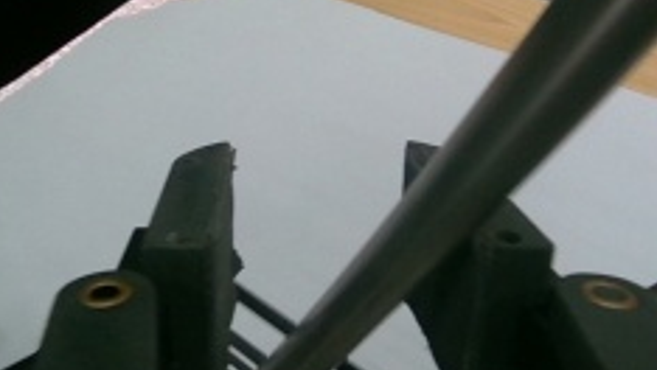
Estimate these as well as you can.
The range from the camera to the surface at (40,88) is 15.7 inches.
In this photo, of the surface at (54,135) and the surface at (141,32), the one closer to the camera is the surface at (54,135).
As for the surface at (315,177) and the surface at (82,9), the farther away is the surface at (82,9).
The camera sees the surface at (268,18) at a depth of 17.1 inches.
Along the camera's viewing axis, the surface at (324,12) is 17.2 inches out.
